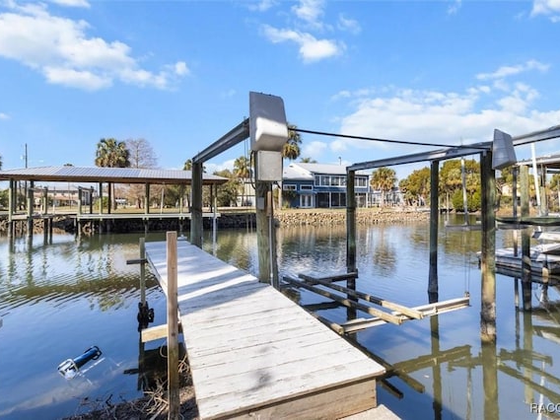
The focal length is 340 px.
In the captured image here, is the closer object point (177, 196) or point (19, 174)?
point (19, 174)

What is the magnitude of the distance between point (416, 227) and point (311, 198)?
14498 millimetres

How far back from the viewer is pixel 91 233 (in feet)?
85.6

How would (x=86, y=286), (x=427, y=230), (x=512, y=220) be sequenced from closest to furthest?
(x=512, y=220)
(x=86, y=286)
(x=427, y=230)

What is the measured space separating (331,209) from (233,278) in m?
37.8

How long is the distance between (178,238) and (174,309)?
335 inches

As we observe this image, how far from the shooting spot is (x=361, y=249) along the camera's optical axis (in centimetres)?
1928

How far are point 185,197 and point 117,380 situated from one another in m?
41.4

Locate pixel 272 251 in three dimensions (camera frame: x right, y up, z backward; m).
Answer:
(-0.12, -0.69, -5.63)

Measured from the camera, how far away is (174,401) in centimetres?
359

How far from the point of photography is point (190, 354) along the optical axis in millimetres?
3171

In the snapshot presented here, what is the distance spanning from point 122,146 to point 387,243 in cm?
3204

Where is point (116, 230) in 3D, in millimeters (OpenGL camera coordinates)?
(-13006, -1610, -27413)

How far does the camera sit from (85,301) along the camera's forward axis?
9.76m

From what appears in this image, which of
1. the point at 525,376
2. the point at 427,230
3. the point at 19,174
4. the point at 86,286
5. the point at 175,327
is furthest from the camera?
the point at 427,230

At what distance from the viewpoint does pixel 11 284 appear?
37.2ft

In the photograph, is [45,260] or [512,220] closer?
[512,220]

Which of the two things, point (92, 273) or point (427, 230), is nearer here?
point (92, 273)

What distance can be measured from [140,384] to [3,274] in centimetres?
1066

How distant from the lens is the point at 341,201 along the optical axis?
1845 inches

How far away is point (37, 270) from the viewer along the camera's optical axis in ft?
43.8

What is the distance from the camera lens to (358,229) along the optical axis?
3320cm

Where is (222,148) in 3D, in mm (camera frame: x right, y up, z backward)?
(-1233, 1325, -7321)
